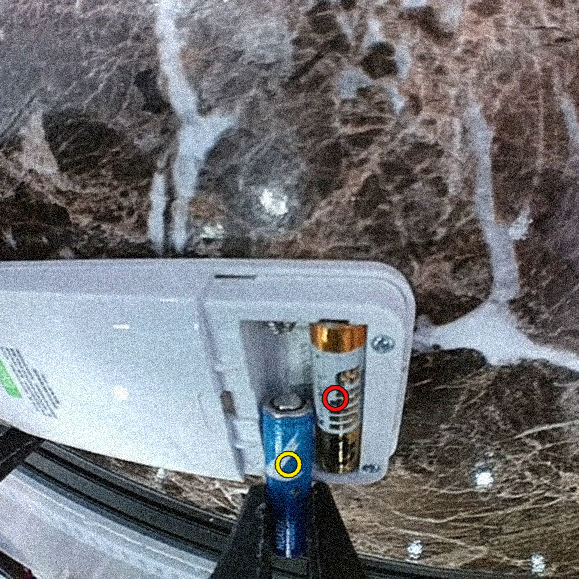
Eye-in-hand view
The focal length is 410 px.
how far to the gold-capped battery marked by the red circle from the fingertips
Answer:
3.9 centimeters.
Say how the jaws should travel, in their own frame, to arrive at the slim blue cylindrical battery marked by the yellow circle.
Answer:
0.0 centimeters to the right; 2.0 centimeters up; 0.5 centimeters back.
